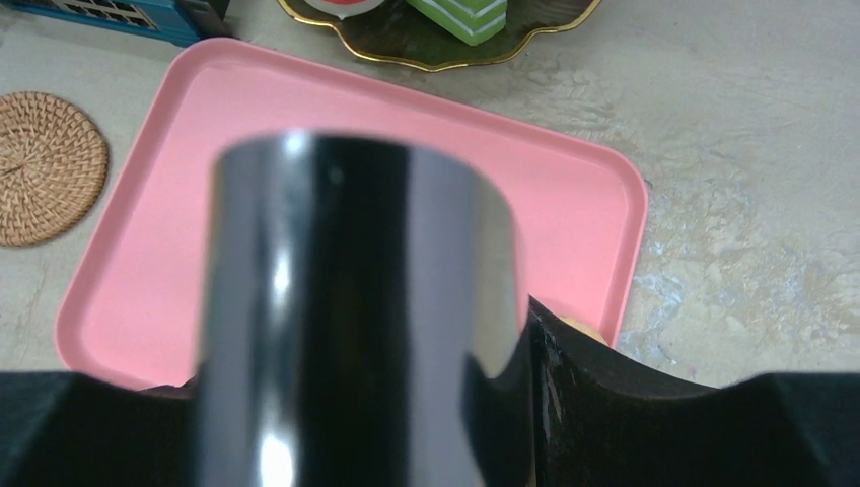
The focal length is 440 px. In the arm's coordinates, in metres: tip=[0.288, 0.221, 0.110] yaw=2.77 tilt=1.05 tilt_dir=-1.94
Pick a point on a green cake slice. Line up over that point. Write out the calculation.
Green cake slice: pixel (470, 19)
Spot straight below the gripper: (434, 306)
Offset right in the image ≈ 0.019 m
Offset up in the image ≈ 0.160 m
Image right, in the arm's axes = (cos(yaw), sin(yaw)) = (cos(2.77), sin(2.77)) = (-0.932, 0.363)
Image up, in the arm's axes = (-sin(yaw), cos(yaw)) = (-0.363, -0.932)
Move = offset right × image right + offset up × image up = 0.019 × (-0.932, 0.363) + 0.160 × (-0.363, -0.932) = (-0.076, -0.142) m
Goal = tip + move = (0.288, 0.221) + (-0.076, -0.142) = (0.212, 0.079) m
Length of the move = √((-0.076)² + (-0.142)²) = 0.161 m
Lined up before the move (within 0.02 m)? 0.161 ≥ 0.02, so no
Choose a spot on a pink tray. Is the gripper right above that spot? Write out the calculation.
Pink tray: pixel (240, 90)
Spot straight below the gripper: (434, 306)
Offset right in the image ≈ -0.124 m
Offset up in the image ≈ 0.136 m
Image right, in the arm's axes = (cos(yaw), sin(yaw)) = (cos(2.77), sin(2.77)) = (-0.932, 0.363)
Image up, in the arm's axes = (-sin(yaw), cos(yaw)) = (-0.363, -0.932)
Move = offset right × image right + offset up × image up = -0.124 × (-0.932, 0.363) + 0.136 × (-0.363, -0.932) = (0.066, -0.172) m
Goal = tip + move = (0.288, 0.221) + (0.066, -0.172) = (0.354, 0.049) m
Length of the move = √(0.066² + (-0.172)²) = 0.184 m
Lined up (within 0.02 m)? 0.184 ≥ 0.02, so no
